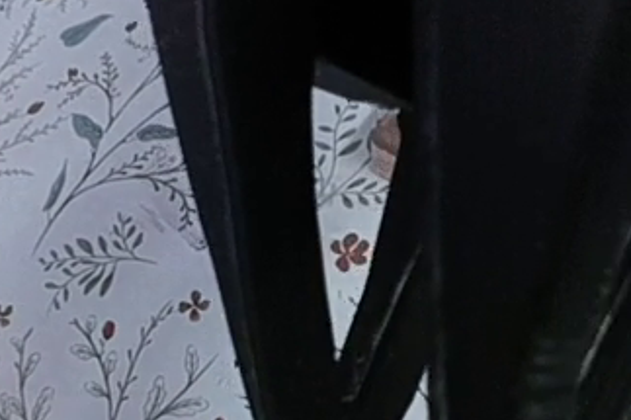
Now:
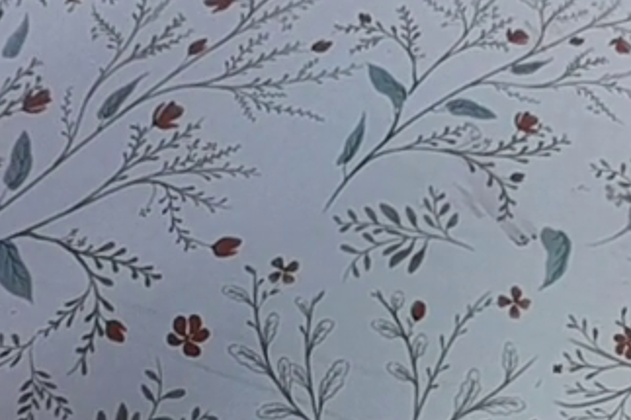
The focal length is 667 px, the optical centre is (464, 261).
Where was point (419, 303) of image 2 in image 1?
[109, 323]
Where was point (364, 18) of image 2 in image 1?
[72, 72]
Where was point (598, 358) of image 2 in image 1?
hidden
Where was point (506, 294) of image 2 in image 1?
[187, 299]
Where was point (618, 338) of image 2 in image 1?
hidden
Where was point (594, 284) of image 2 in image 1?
hidden
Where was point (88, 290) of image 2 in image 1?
out of view
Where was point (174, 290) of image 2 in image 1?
out of view
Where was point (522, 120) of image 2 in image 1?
hidden
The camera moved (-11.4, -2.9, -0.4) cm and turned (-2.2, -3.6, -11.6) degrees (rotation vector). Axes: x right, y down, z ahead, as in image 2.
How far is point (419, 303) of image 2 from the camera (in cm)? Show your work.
Same point in image 1: (109, 323)
Lens distortion: too large to triangulate
Depth ≈ 26.0 cm
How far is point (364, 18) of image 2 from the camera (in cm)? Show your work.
Same point in image 1: (72, 72)
Lens distortion: too large to triangulate
Depth ≈ 31.4 cm
